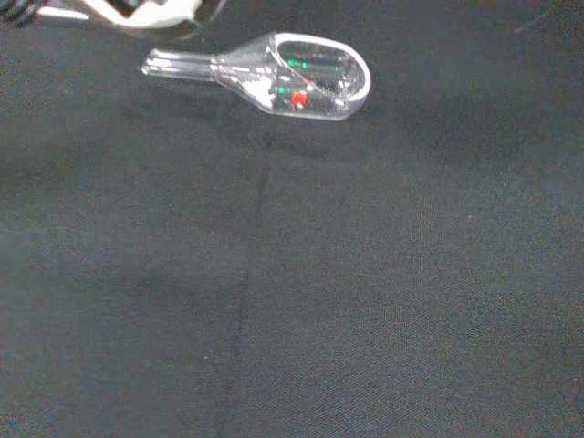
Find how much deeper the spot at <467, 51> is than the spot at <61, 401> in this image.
9.2 centimetres, approximately.

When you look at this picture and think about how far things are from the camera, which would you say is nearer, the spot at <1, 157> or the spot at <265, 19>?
The spot at <1, 157>.

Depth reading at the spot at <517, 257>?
24.2 centimetres.

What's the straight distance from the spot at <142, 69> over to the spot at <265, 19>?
roughly 7.2 centimetres

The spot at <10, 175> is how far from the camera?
Maybe 25.1 centimetres.

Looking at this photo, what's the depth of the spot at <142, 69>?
28.3 centimetres.

